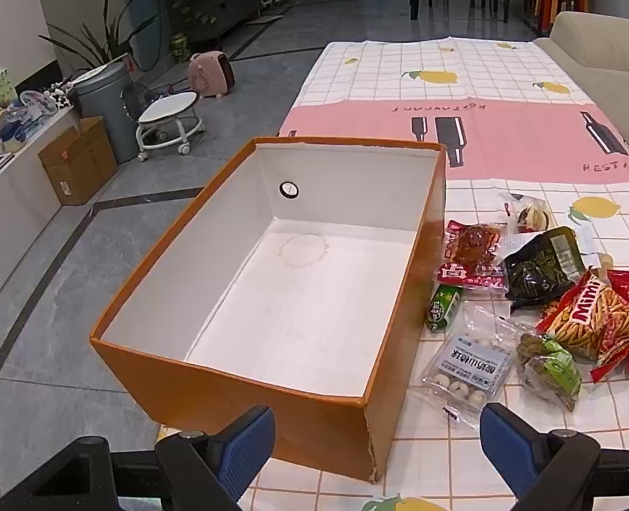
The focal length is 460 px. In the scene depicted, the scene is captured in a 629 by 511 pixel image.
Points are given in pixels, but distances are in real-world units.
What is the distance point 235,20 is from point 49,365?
3.115 meters

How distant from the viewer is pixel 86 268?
4.197ft

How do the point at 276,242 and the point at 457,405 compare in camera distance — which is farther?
the point at 276,242

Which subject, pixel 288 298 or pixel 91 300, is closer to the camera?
pixel 288 298

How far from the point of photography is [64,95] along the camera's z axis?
167.9cm

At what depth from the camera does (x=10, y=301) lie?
1250mm

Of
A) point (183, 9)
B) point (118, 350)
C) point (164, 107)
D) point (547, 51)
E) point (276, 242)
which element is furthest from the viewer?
point (183, 9)

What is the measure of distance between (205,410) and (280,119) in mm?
1657

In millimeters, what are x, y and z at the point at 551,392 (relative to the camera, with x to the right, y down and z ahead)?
(181, 103, 308)

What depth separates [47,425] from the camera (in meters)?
0.866

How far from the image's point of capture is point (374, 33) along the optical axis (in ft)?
9.426

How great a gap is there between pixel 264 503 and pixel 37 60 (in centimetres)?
218.4

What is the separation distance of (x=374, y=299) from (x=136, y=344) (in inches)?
8.88

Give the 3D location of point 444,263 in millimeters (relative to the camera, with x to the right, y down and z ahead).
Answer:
(123, 7, 427)

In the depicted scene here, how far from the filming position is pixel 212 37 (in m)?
3.007

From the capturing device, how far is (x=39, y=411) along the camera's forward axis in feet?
2.955

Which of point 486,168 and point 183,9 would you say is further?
point 183,9

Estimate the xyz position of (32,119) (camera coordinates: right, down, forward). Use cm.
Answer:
(-115.1, -57.3, 155.7)

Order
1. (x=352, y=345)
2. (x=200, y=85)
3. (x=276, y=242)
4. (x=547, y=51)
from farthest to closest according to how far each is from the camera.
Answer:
(x=200, y=85) > (x=547, y=51) > (x=276, y=242) > (x=352, y=345)

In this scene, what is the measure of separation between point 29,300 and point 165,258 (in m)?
1.140

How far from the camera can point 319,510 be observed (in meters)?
0.290

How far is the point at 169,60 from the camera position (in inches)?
115.73

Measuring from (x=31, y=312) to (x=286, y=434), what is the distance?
4.009 ft
